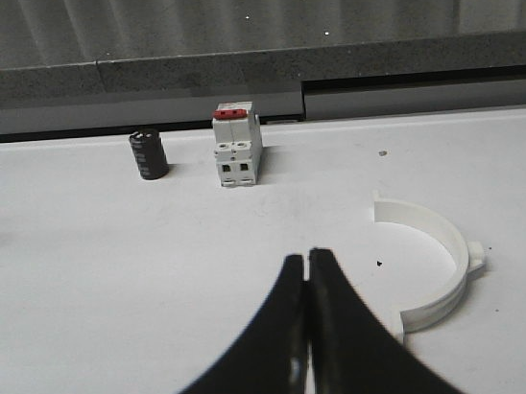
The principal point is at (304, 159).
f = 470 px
Could you estimate how far the white breaker is from the gripper's fingertips in each direction? Please give signed x, y, z in mm, where the axes are x right, y down, z forward.

(-66, -39, 334)

What translation, in mm, carries the fingertip point onto the black cylinder? Express it along the camera axes: x right, y down, z forward.

(-161, -49, 359)

